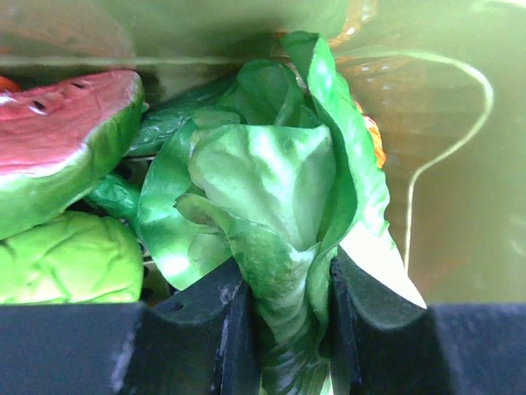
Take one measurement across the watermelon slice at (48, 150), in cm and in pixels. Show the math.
Actual size ~ 5.4 cm
Edge pixels: (39, 87), (57, 213)
Size in pixels = sqrt((57 - 39)**2 + (213 - 87)**2) = 127 px
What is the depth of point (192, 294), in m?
0.087
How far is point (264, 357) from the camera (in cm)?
10.6
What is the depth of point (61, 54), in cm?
14.7
